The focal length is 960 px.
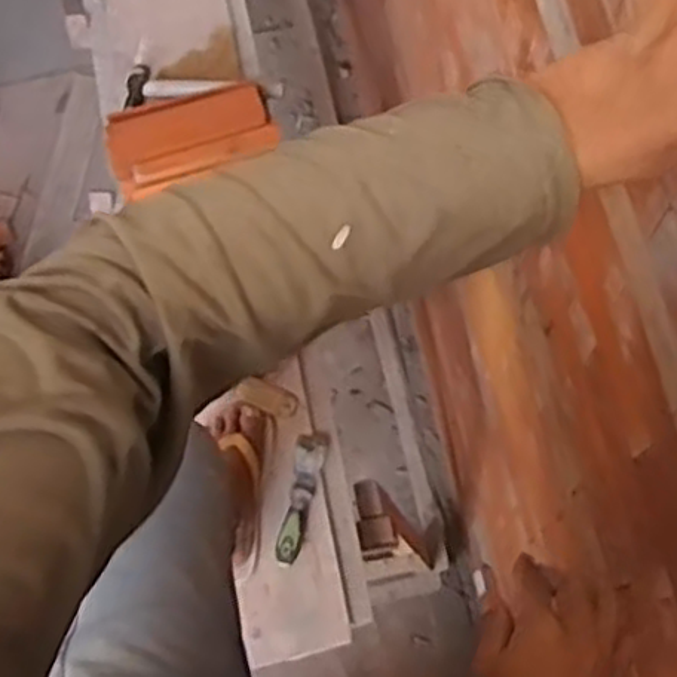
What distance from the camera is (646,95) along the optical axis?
0.371 m

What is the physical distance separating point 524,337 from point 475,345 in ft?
1.238

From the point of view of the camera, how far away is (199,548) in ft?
2.622

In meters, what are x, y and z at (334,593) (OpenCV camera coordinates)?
(-0.005, 0.353, 1.314)

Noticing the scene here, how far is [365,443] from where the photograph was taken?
2.466 meters

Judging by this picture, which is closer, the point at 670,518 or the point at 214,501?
the point at 670,518

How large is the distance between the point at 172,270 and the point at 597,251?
0.543m

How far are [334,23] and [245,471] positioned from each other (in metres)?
1.743

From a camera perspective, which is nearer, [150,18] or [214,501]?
[214,501]

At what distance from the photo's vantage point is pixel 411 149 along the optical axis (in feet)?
1.229

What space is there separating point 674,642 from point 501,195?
0.606 meters

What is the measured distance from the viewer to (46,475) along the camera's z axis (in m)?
0.326

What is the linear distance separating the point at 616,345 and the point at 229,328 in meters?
0.524

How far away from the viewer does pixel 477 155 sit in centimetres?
37.4

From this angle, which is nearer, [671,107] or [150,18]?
[671,107]

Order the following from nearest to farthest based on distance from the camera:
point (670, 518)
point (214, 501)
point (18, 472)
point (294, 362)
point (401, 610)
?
point (18, 472) < point (670, 518) < point (214, 501) < point (294, 362) < point (401, 610)

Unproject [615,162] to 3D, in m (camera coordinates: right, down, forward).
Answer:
(0.110, -0.070, 0.377)

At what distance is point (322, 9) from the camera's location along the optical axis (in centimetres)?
274.6

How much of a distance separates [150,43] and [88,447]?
1.436m

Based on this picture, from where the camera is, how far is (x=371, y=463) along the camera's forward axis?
244.1cm

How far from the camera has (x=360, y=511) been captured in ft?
4.588

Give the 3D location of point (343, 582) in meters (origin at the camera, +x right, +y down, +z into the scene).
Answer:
(0.007, 0.338, 1.313)

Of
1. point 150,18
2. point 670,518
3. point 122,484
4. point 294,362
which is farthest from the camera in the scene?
point 150,18
